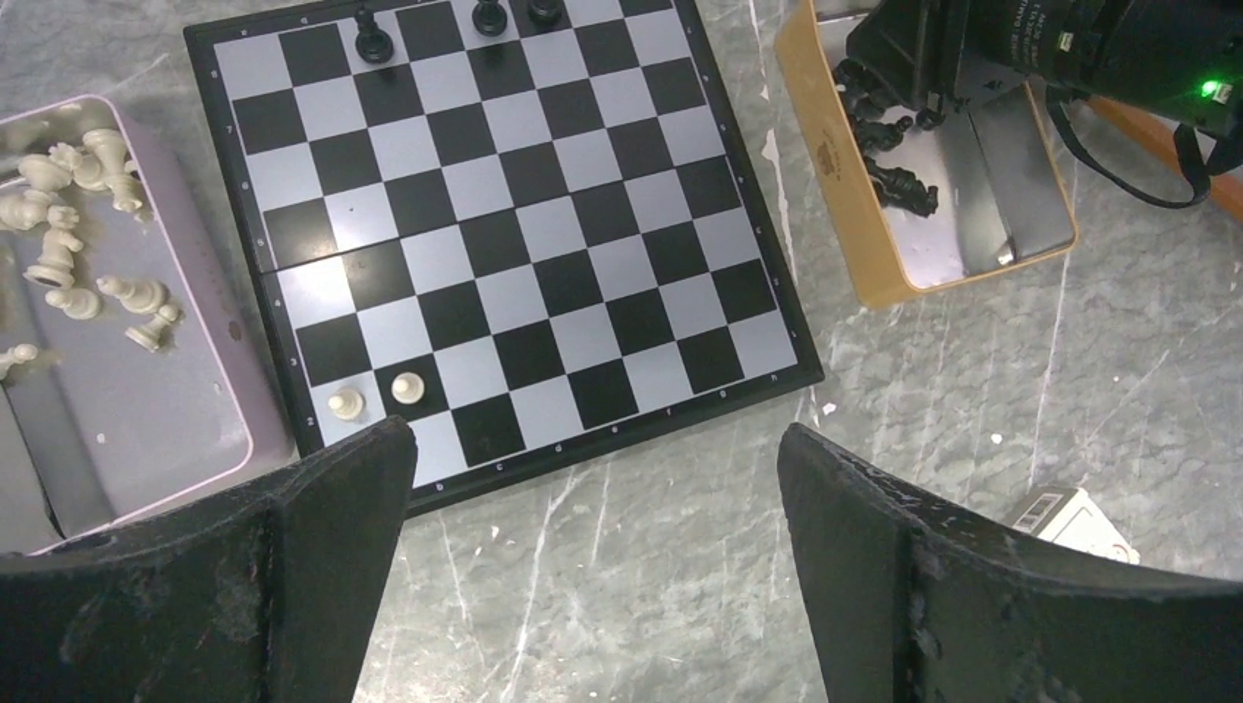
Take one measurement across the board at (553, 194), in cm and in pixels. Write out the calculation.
Real size ~ 27.9 cm
Edge pixels: (257, 284), (741, 137)
Apparent size = sqrt((741 - 257)**2 + (284 - 137)**2) = 506 px
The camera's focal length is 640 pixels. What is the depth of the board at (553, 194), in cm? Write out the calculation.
Distance = focal length * real size / apparent size = 640 * 27.9 / 506 = 35.3 cm
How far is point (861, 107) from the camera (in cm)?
40.2
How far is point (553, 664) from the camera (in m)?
0.338
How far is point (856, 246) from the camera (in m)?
0.375
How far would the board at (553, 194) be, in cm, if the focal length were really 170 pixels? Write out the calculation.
Distance = focal length * real size / apparent size = 170 * 27.9 / 506 = 9.4 cm
